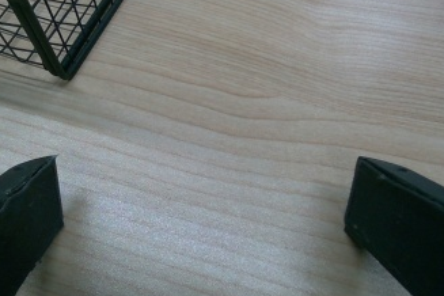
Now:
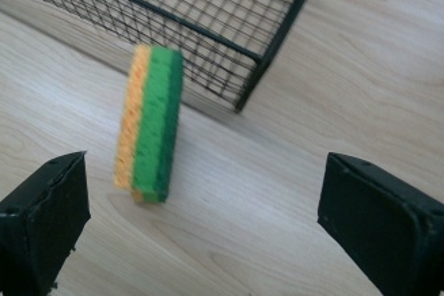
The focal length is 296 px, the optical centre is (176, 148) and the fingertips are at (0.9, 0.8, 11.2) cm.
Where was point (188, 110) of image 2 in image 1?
out of view
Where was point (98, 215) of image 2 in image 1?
out of view
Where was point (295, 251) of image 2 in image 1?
out of view
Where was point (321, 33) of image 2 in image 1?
out of view
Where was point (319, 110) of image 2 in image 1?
[225, 55]
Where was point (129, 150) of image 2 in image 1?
out of view
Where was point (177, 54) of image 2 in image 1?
out of view
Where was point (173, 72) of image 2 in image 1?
out of view
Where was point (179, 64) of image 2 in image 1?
out of view
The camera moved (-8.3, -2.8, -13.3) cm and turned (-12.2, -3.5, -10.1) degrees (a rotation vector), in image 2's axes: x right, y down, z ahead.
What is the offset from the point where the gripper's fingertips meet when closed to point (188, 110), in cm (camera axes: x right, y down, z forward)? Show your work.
Same point in image 1: out of view, so can't triangulate
Depth ≈ 24.8 cm
Right of the camera = (x − centre x) × depth / focal length = (188 − 176) × 24.8 / 296 = 1.0 cm
Down from the camera = (y − centre y) × depth / focal length = (110 − 148) × 24.8 / 296 = -3.2 cm
From the fingertips = (right, down, depth) − fingertips = (1.0, -3.2, 24.8) − (0.9, 0.8, 11.2) = (0.1, -4.0, 13.6) cm
Between the fingers? no
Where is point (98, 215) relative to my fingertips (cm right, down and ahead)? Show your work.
Same point in image 1: out of view, so can't triangulate
Depth ≈ 22.4 cm
Right of the camera = (x − centre x) × depth / focal length = (98 − 176) × 22.4 / 296 = -5.9 cm
Down from the camera = (y − centre y) × depth / focal length = (215 − 148) × 22.4 / 296 = 5.1 cm
From the fingertips = (right, down, depth) − fingertips = (-5.9, 5.1, 22.4) − (0.9, 0.8, 11.2) = (-6.8, 4.3, 11.2) cm
Between the fingers? no
